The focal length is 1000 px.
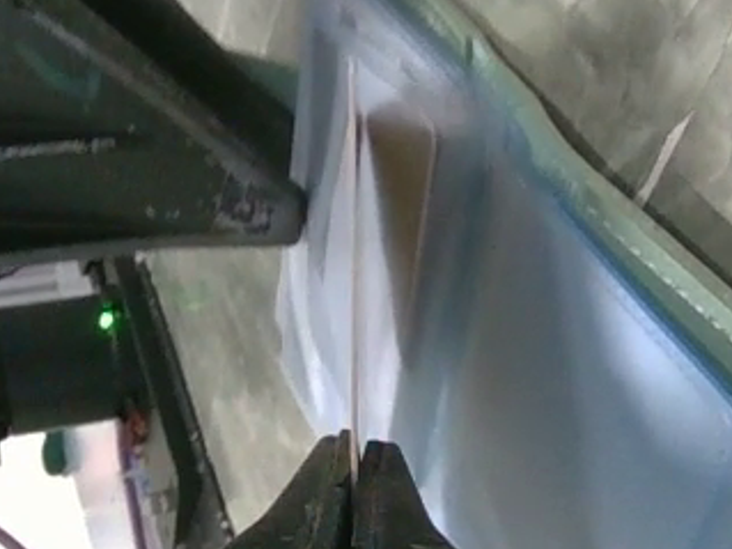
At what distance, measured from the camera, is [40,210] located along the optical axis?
0.206 m

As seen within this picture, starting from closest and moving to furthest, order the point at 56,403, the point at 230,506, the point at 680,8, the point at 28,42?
the point at 680,8
the point at 28,42
the point at 230,506
the point at 56,403

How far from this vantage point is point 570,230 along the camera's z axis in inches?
5.43

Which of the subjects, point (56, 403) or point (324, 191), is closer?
point (324, 191)

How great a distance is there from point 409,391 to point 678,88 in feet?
0.258

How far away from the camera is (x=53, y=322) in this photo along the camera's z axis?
461 millimetres

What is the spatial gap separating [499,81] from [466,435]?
0.058m

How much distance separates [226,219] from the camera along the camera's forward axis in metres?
0.209

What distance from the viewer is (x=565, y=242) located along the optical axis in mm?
139

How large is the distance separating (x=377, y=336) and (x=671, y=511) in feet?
0.249

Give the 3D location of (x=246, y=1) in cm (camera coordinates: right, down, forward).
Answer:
(-3.2, -7.4, 27.8)

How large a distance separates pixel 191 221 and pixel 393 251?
5.2 centimetres

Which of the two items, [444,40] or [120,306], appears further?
[120,306]

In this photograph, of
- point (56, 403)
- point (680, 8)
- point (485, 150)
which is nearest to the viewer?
point (680, 8)

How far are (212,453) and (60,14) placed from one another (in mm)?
244

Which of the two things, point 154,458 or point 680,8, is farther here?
point 154,458

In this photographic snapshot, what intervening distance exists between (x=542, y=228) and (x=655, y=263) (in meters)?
0.023

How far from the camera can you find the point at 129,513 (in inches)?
22.89

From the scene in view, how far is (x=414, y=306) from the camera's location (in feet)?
0.576

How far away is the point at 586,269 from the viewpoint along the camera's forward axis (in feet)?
0.442

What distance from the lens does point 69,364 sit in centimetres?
45.6

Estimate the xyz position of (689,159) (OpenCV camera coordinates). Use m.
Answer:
(0.040, -0.014, 0.122)

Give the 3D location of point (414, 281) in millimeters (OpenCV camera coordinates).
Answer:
(9, 1, 175)
